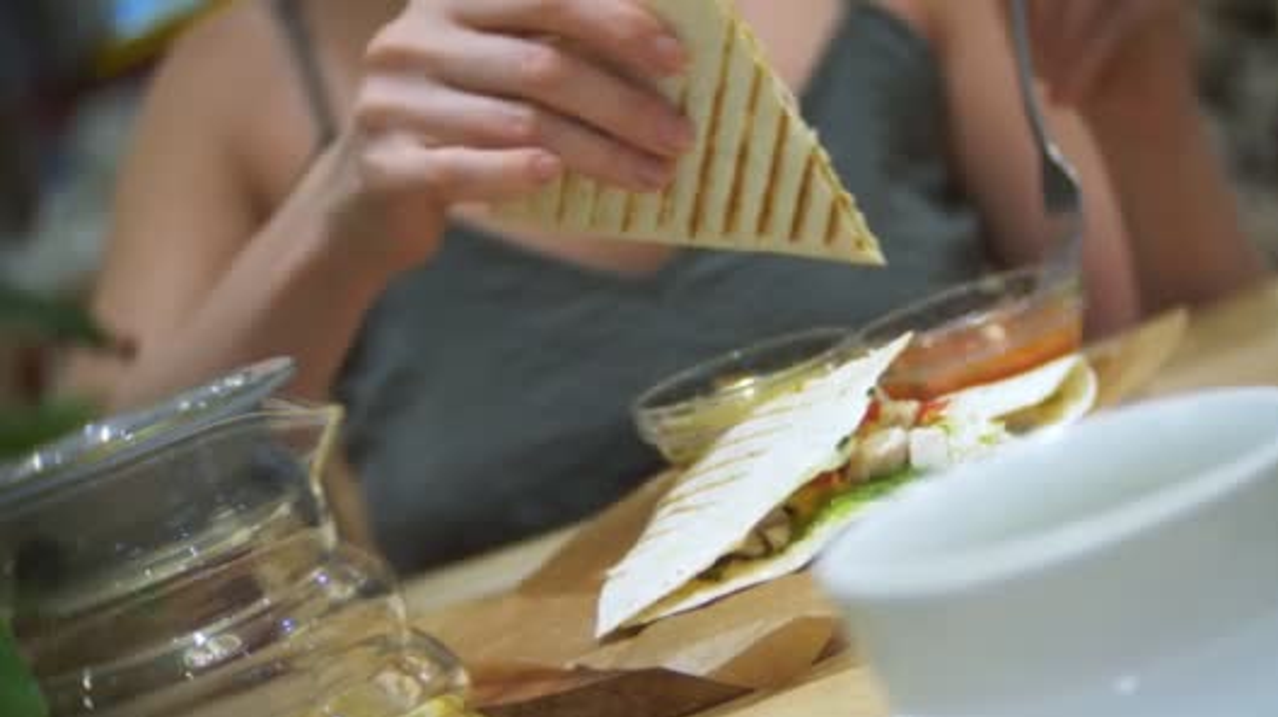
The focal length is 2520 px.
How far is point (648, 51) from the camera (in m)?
0.715
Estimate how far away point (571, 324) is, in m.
1.017
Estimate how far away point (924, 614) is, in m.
0.493
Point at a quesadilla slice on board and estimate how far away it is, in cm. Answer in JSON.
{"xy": [820, 476], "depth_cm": 74.8}
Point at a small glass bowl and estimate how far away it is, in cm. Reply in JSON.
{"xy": [979, 331], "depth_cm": 80.9}
